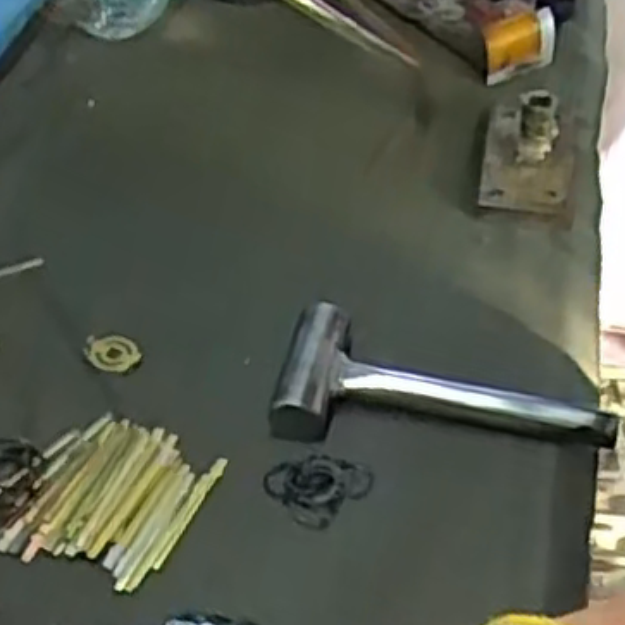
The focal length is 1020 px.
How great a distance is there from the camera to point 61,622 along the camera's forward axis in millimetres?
472

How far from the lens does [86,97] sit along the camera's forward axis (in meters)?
0.771

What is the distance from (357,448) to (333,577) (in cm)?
7.0

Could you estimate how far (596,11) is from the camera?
0.887m

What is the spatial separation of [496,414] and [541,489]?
47 mm

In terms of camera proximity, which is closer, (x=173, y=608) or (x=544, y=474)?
(x=173, y=608)

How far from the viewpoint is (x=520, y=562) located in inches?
19.67

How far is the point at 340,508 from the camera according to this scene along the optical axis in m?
0.516

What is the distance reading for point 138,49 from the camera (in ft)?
2.721

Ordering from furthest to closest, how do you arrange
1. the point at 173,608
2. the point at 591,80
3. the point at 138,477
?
the point at 591,80
the point at 138,477
the point at 173,608

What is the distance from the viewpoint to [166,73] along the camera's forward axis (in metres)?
0.811

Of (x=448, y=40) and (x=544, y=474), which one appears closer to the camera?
(x=544, y=474)

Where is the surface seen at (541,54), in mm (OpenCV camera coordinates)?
(181, -203, 792)

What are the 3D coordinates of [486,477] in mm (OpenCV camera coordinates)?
(89, 84, 532)

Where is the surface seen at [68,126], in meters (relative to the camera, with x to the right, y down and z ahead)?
(-0.181, -0.138, 0.749)

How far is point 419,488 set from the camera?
0.527 meters

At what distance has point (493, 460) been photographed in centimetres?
53.8

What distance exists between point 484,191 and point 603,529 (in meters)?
0.433

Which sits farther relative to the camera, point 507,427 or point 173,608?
point 507,427

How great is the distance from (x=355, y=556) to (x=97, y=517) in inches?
5.02

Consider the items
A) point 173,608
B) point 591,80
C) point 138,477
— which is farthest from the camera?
point 591,80

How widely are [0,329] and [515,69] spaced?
43.9cm

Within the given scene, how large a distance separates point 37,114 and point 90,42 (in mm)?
111
